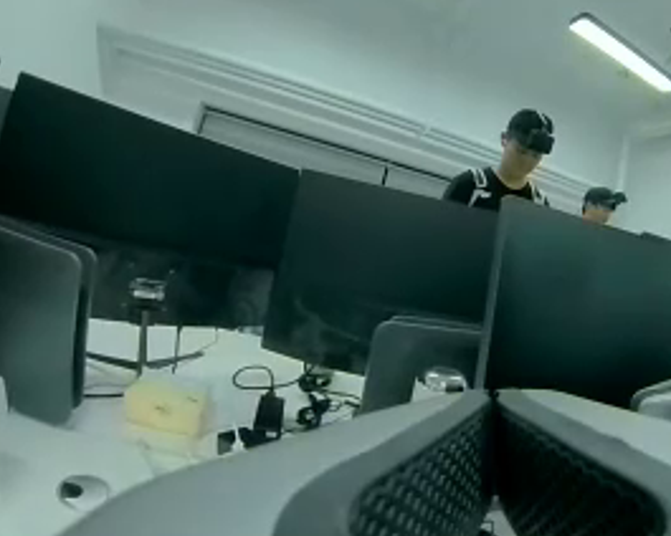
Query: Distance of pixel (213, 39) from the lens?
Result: Roughly 300.6 centimeters.
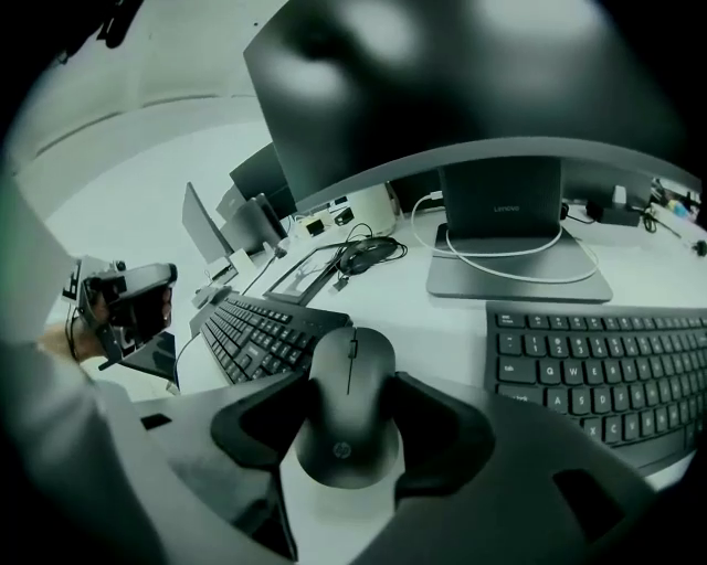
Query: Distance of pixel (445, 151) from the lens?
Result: Roughly 10.8 centimeters.
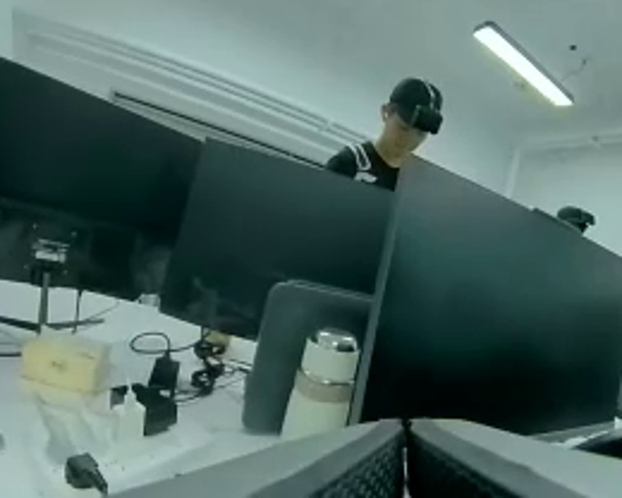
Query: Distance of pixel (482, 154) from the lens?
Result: Roughly 385.8 centimeters.
